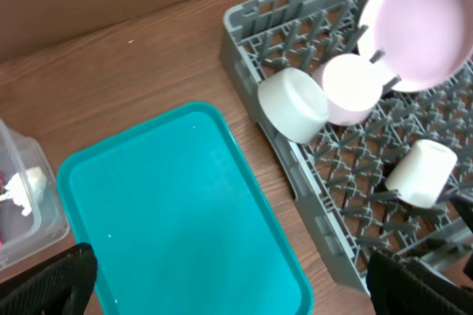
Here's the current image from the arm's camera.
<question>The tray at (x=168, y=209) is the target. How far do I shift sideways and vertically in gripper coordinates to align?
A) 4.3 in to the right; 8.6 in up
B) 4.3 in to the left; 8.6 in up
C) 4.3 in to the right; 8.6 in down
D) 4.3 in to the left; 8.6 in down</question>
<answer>D</answer>
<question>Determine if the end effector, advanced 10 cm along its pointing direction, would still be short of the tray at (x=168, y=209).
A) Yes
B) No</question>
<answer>A</answer>
